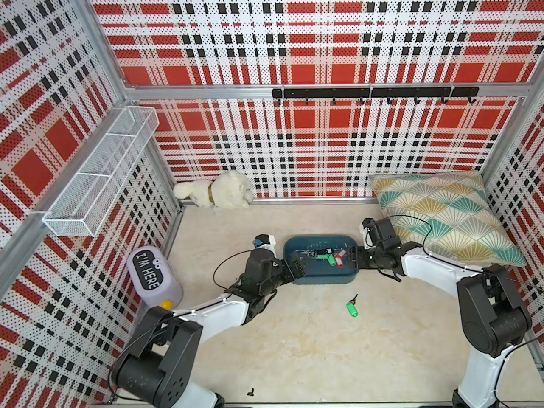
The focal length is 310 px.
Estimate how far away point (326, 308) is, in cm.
94.5
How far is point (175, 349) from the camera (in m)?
0.454
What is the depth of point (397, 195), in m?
1.051
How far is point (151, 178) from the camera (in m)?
1.101
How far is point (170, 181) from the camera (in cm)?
117.8
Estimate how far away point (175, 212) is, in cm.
127.2
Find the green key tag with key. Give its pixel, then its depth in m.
(350, 305), 0.954 m
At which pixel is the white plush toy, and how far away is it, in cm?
(230, 190), 114.1 cm
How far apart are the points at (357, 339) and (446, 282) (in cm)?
39.3
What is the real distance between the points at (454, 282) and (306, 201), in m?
0.836
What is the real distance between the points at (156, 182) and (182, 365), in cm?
87.5
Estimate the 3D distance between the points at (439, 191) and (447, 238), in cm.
17.4
